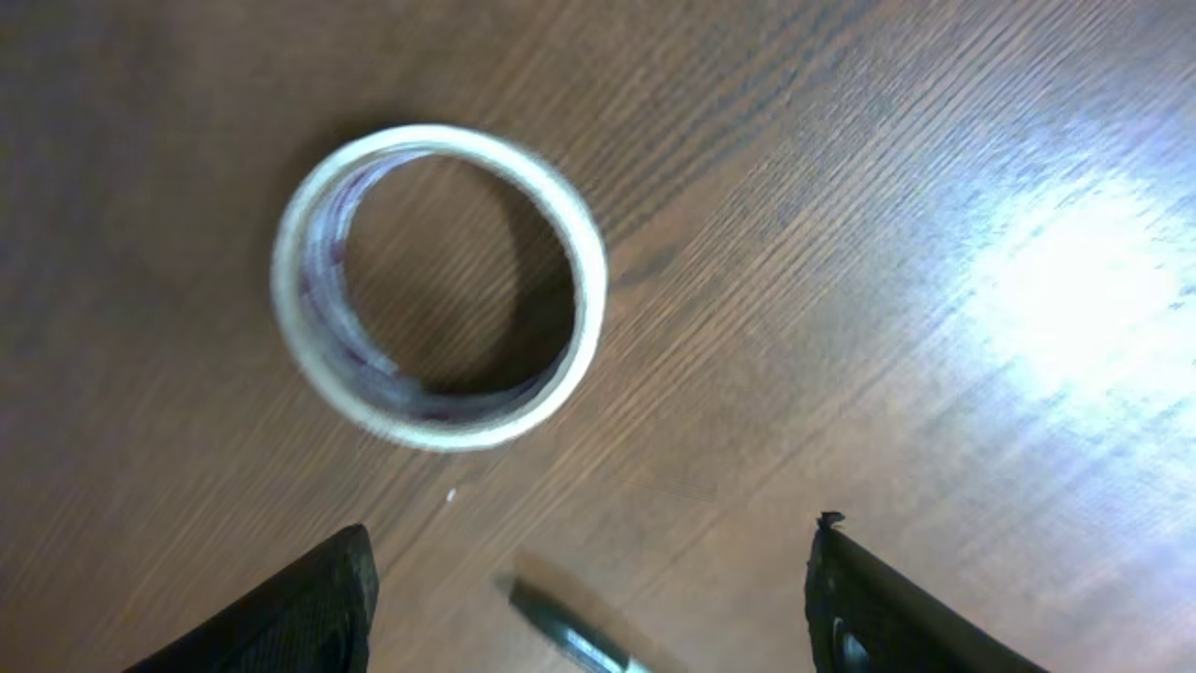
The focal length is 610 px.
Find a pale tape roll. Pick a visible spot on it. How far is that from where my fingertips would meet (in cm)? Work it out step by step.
Where the fingertips would meet: at (591, 557), depth ~ 9.5 cm
Pale tape roll: at (421, 419), depth ~ 18.1 cm
Ahead = object depth - fingertip depth = 18.1 - 9.5 = 8.6 cm
Right of the fingertips ~ -5.1 cm
Down from the fingertips ~ -0.9 cm
Total distance = sqrt(ahead**2 + right**2 + down**2) = sqrt(8.6**2 + (-5.1)**2 + (-0.9)**2) = 10.0 cm
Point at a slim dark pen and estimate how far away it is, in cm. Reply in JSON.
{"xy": [580, 638], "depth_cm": 22.5}
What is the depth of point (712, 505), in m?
0.21
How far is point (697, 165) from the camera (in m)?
0.17
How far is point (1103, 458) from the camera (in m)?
0.20
